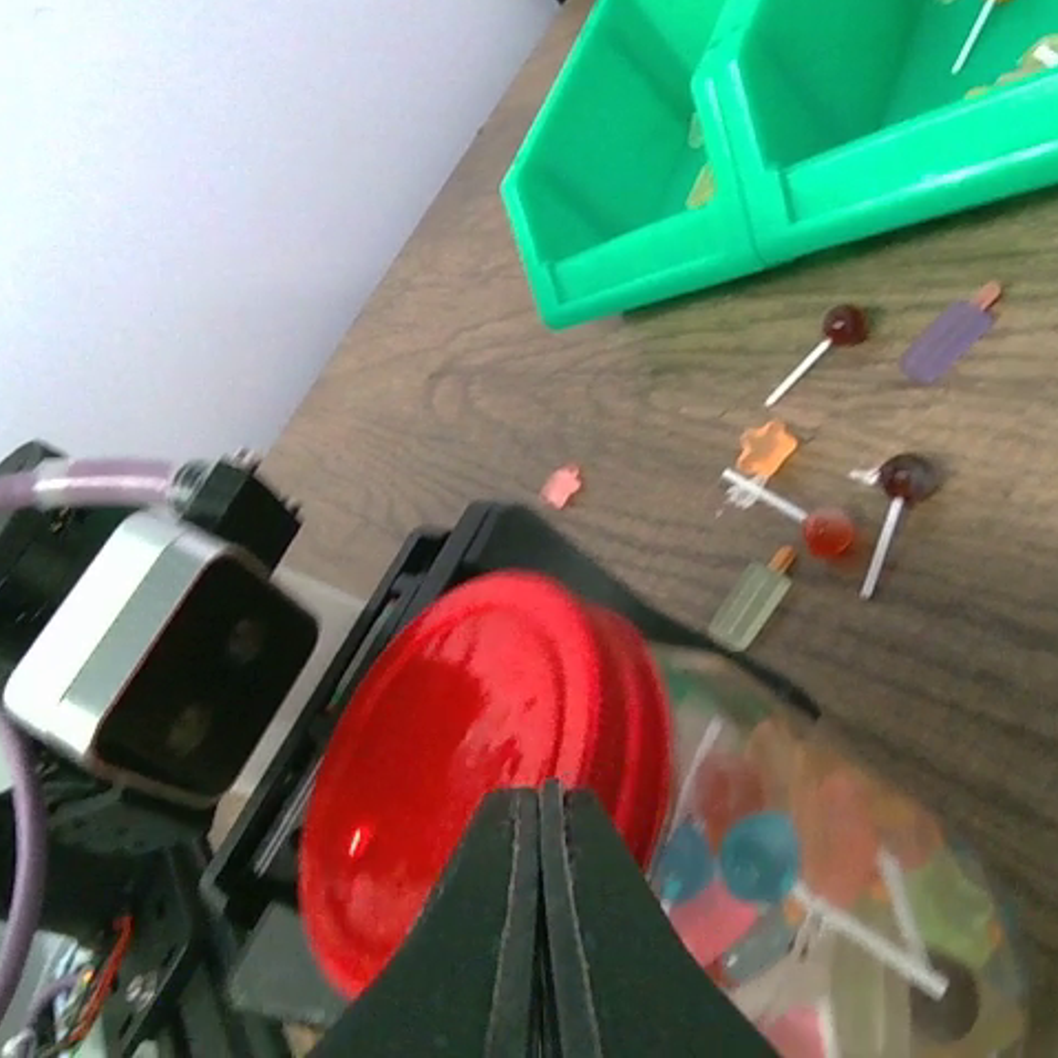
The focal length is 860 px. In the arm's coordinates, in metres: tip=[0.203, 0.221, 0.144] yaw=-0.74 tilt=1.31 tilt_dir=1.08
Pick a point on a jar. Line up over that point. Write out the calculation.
Jar: at (816, 891)
Where the gripper would land: (827, 975)
Offset right in the picture ≈ 0.003 m
Offset up in the picture ≈ 0.010 m
Picture right, in the arm's axes = (cos(yaw), sin(yaw)) = (cos(-0.74), sin(-0.74)) = (0.738, -0.674)
Picture up, in the arm's axes = (-sin(yaw), cos(yaw)) = (0.674, 0.738)
Move = offset right × picture right + offset up × picture up = 0.003 × (0.738, -0.674) + 0.010 × (0.674, 0.738) = (0.009, 0.005) m
New position = tip + move = (0.203, 0.221) + (0.009, 0.005) = (0.212, 0.226) m
Distance to move = √(0.009² + 0.005²) = 0.010 m
Lined up before moving (within 0.02 m)? 0.010 < 0.02, so yes
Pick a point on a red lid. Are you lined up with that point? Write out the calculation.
Red lid: at (520, 683)
Where the gripper would land: (827, 975)
Offset right in the picture ≈ -0.007 m
Offset up in the picture ≈ 0.025 m
Picture right, in the arm's axes = (cos(yaw), sin(yaw)) = (cos(-0.74), sin(-0.74)) = (0.738, -0.674)
Picture up, in the arm's axes = (-sin(yaw), cos(yaw)) = (0.674, 0.738)
Move = offset right × picture right + offset up × picture up = -0.007 × (0.738, -0.674) + 0.025 × (0.674, 0.738) = (0.012, 0.023) m
New position = tip + move = (0.203, 0.221) + (0.012, 0.023) = (0.215, 0.244) m
Distance to move = √(0.012² + 0.023²) = 0.026 m
Lined up (within 0.02 m)? 0.026 ≥ 0.02, so no
